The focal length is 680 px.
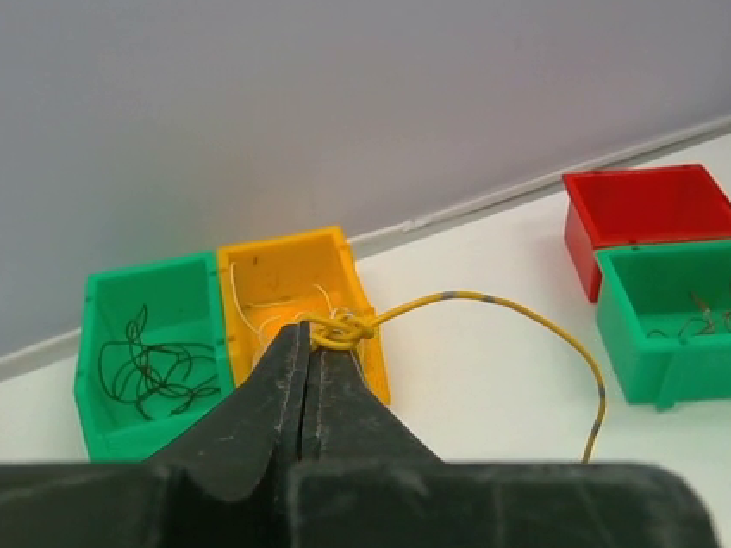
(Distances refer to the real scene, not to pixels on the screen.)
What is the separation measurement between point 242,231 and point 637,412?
0.41m

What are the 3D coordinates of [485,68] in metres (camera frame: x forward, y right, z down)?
(0.704, 0.124, -0.214)

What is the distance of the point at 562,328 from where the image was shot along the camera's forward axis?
0.63 metres

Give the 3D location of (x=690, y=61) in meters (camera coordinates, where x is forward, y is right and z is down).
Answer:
(0.821, 0.392, -0.258)

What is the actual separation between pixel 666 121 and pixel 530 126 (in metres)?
0.22

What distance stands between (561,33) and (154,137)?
43.5cm

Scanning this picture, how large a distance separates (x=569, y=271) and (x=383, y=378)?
255 mm

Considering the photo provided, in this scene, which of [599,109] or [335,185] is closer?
[335,185]

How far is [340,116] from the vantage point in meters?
0.67

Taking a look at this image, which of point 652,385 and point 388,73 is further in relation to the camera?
point 388,73

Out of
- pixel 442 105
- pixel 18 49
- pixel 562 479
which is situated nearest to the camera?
pixel 562 479

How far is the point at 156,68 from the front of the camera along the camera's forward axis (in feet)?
1.85

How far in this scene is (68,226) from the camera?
0.61 meters

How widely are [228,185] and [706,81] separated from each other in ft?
2.02

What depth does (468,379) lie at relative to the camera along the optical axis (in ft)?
1.94

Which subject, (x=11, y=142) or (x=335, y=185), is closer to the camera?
(x=11, y=142)

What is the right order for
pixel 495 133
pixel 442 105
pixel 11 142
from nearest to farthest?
pixel 11 142
pixel 442 105
pixel 495 133

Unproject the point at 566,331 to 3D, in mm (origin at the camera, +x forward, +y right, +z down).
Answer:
(628, 184, 53)

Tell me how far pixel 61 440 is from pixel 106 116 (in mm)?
281

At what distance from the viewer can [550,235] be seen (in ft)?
2.41

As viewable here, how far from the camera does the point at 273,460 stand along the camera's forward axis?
0.251 feet

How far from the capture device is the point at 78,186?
596 mm

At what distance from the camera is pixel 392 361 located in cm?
61.3
